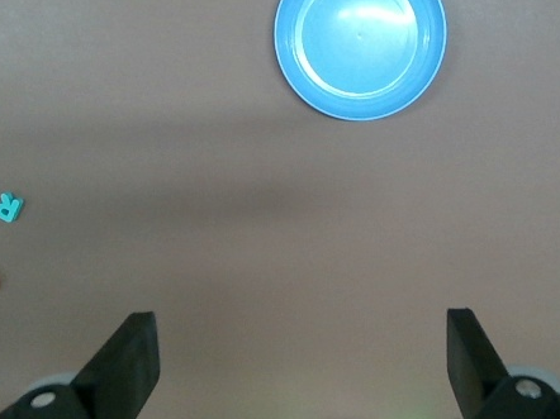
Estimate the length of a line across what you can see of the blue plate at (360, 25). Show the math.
Physical size ≈ 19.7 cm
Edge pixels: (275, 32), (446, 32)
Size in the image = 446 - 275 = 171 px
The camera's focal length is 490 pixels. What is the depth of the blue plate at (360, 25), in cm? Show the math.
Distance = focal length * physical size / size in the image = 490 * 19.7 / 171 = 56.5 cm
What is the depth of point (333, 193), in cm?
62.2
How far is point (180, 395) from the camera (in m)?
0.678
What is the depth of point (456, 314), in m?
0.146
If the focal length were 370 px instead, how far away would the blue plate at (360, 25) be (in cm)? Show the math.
Distance = focal length * physical size / size in the image = 370 * 19.7 / 171 = 42.6 cm
